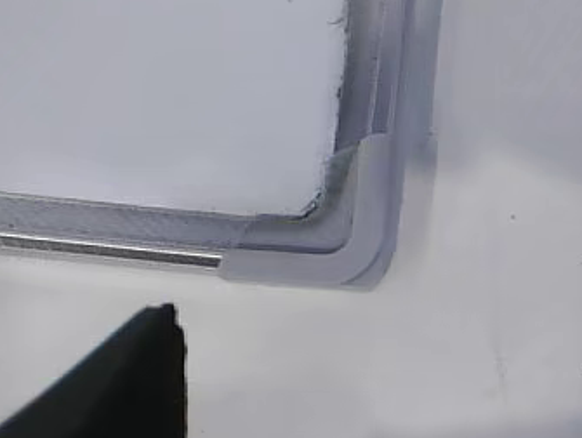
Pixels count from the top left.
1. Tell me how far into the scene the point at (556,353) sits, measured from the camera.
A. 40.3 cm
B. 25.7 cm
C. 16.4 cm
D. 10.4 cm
B. 25.7 cm
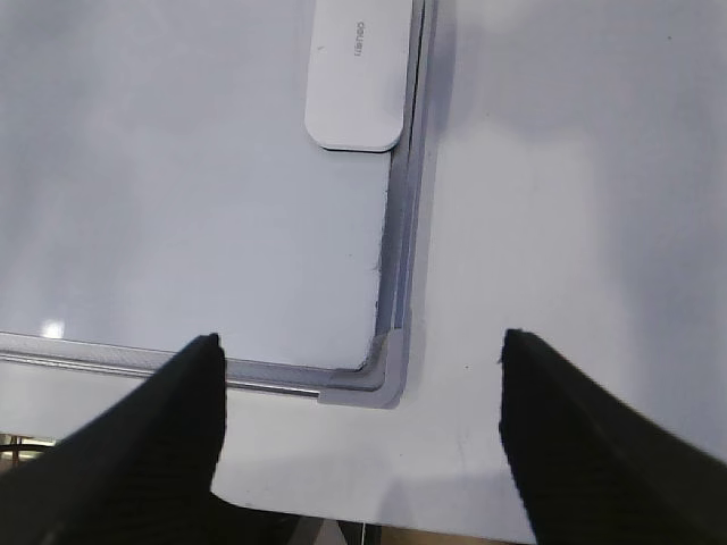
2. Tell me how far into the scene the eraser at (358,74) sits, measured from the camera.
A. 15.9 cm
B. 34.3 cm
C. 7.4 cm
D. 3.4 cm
B. 34.3 cm
